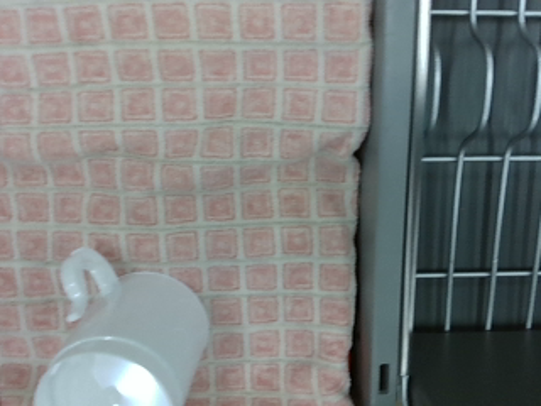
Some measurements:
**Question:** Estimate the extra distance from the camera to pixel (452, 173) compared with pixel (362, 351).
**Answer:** 52 millimeters.

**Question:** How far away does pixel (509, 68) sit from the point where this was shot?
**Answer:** 349 millimeters.

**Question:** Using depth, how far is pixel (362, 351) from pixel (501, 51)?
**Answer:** 216 millimeters.

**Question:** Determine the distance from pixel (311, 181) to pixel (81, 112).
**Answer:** 134 millimeters.

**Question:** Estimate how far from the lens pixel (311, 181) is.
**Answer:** 304 millimeters.

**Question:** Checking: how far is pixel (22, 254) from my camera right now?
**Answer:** 308 millimeters.

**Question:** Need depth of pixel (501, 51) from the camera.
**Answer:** 346 millimeters.

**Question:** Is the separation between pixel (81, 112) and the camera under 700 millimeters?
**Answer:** Yes.

